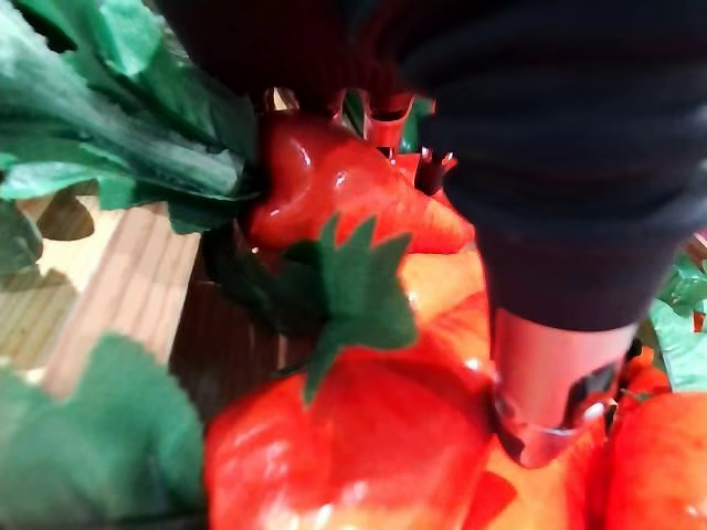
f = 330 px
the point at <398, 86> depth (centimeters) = 8
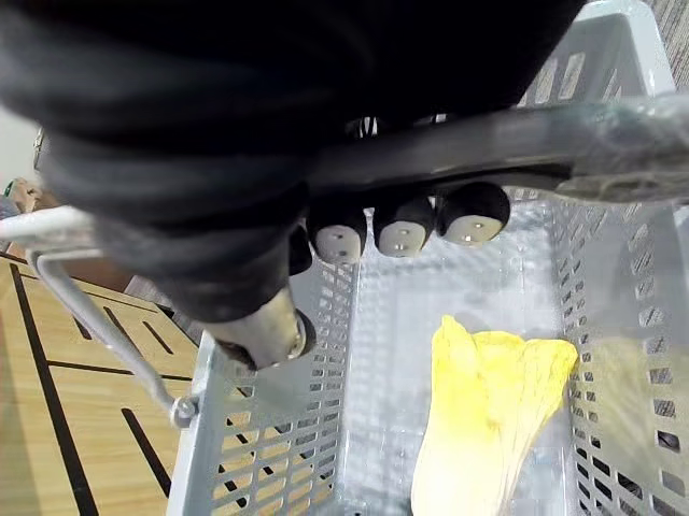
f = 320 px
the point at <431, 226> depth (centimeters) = 9
